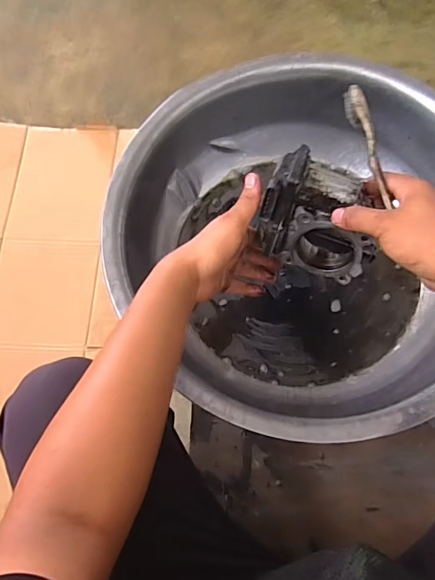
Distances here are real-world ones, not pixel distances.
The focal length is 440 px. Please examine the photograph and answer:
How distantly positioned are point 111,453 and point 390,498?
1.385 feet

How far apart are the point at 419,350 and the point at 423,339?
2.0 cm

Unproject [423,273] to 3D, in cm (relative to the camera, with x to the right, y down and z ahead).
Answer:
(18.1, -1.4, 38.2)

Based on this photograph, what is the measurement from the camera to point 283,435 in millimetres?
452

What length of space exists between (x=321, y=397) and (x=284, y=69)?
0.450 metres

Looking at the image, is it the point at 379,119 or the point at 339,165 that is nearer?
the point at 379,119

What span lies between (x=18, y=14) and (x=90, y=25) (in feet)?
0.717

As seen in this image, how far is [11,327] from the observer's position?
1.056 metres

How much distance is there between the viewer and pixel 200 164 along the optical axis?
26.39 inches

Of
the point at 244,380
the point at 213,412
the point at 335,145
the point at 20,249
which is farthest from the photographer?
the point at 20,249

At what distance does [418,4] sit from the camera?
1266mm

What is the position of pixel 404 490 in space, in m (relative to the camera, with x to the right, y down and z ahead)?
(0.249, 0.266, 0.577)

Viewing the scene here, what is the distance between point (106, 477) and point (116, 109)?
1.114m

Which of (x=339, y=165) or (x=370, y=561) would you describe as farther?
(x=339, y=165)

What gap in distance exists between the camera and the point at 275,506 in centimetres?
57.8

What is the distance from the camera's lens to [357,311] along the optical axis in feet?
2.086

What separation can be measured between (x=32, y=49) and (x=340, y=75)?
3.379ft

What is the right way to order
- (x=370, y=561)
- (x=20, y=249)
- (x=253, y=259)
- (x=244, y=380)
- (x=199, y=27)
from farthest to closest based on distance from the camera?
(x=199, y=27) > (x=20, y=249) > (x=244, y=380) > (x=253, y=259) > (x=370, y=561)

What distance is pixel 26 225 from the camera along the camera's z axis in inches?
44.24

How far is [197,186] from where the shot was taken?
2.238 feet

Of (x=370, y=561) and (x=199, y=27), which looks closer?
(x=370, y=561)

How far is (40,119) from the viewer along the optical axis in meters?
1.200

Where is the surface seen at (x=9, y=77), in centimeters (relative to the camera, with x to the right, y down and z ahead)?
(-57.1, -58.3, 123.4)
